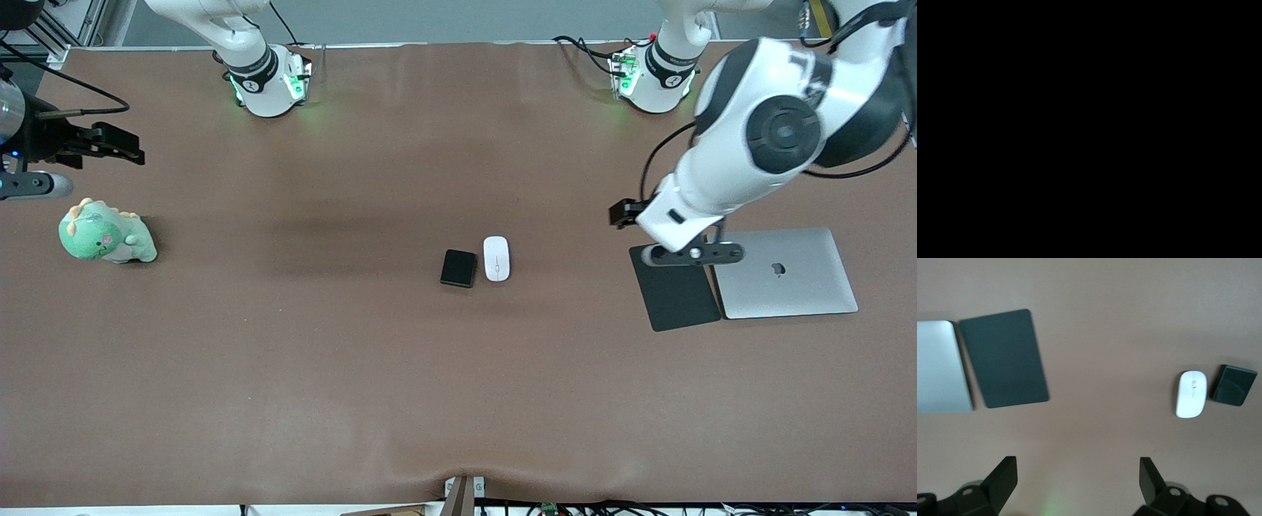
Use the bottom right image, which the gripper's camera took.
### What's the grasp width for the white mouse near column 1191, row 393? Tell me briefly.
6.2 cm wide.

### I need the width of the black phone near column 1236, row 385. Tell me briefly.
roughly 8.0 cm

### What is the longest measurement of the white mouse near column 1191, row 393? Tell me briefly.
About 11.1 cm, I think.

